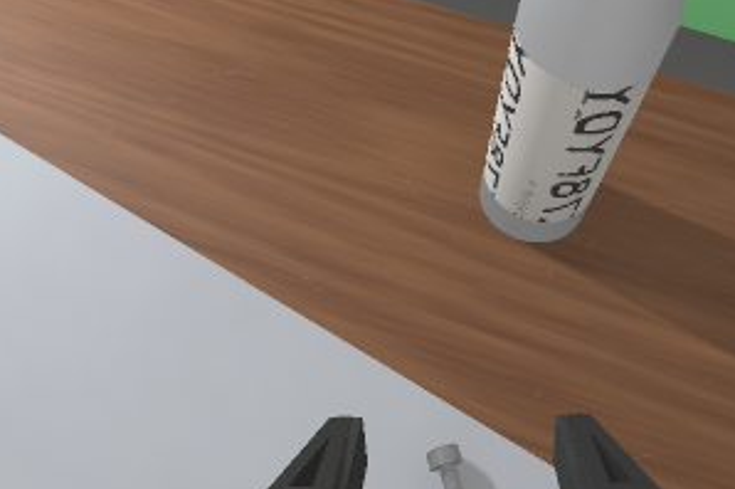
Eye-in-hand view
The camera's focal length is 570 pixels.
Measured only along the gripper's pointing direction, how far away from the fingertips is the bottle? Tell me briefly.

Looks like 64 mm.

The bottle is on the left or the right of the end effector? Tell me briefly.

From what I can see, right.

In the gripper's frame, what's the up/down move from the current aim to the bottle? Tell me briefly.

About 88 mm up.

